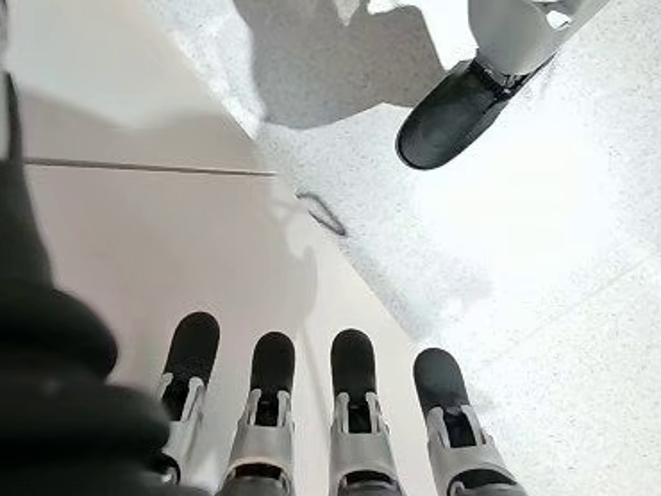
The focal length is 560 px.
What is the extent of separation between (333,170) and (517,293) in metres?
0.233

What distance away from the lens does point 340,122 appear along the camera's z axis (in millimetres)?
600

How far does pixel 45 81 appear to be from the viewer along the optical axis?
20.1cm

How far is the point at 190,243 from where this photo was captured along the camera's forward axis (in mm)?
223

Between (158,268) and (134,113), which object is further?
(134,113)

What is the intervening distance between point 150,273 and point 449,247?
464mm

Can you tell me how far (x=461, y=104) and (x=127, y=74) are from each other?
1.125 ft

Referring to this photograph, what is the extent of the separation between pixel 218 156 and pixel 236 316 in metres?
0.179

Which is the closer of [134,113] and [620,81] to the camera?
[134,113]

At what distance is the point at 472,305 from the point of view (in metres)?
0.606

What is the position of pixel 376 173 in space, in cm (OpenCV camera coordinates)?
(5.0, -8.1, 60.1)

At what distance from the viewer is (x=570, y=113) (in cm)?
58.4

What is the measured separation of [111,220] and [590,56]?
0.547m

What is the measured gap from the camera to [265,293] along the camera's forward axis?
26.2 cm

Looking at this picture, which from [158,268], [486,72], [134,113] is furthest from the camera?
[486,72]

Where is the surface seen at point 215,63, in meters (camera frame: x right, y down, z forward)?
(-0.125, -0.202, 0.601)

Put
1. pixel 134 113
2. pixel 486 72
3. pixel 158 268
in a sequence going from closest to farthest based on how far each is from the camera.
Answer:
pixel 158 268, pixel 134 113, pixel 486 72

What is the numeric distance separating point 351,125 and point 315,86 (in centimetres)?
5.7

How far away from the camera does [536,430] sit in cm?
60.8

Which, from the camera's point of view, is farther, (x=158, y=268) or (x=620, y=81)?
(x=620, y=81)

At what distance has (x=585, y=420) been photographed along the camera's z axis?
606 millimetres

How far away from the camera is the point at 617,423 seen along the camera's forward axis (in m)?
0.604

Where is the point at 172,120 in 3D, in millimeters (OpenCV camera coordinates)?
(-91, -74, 318)
